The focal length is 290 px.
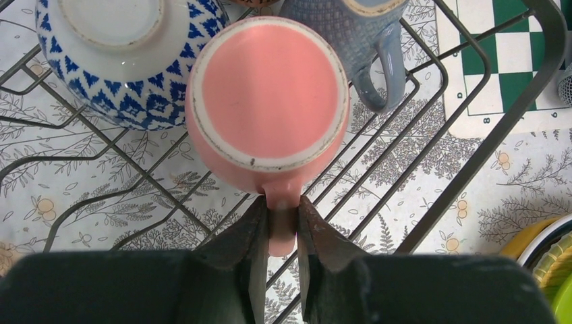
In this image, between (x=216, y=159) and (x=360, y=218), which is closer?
(x=216, y=159)

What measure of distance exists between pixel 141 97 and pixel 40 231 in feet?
0.455

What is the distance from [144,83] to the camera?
0.156m

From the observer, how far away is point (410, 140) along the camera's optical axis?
0.253m

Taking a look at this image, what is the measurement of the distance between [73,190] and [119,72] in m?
0.113

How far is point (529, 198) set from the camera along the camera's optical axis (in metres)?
0.272

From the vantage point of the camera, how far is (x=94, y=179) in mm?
213

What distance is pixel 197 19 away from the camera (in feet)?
0.516

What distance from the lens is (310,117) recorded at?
0.105m

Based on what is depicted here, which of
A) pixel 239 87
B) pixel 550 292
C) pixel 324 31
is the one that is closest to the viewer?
pixel 239 87

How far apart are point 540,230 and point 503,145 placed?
0.258 feet

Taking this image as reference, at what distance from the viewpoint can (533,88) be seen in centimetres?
14.3

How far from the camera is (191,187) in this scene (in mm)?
224

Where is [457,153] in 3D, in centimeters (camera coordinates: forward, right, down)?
(26.0, 15.4, -1.0)

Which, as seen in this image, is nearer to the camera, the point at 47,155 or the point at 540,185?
the point at 47,155

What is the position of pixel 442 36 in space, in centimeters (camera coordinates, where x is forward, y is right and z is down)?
(25.6, 13.8, -11.5)

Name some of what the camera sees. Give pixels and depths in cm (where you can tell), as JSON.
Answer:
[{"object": "grey-blue ceramic mug", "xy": [364, 33], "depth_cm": 13.7}, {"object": "dark wire dish rack", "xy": [485, 143]}, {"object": "blue-and-white patterned bowl", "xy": [108, 67], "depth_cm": 15.0}, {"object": "pink ceramic mug", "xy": [268, 94], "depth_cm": 10.4}]

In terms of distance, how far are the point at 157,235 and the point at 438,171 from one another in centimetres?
24.2
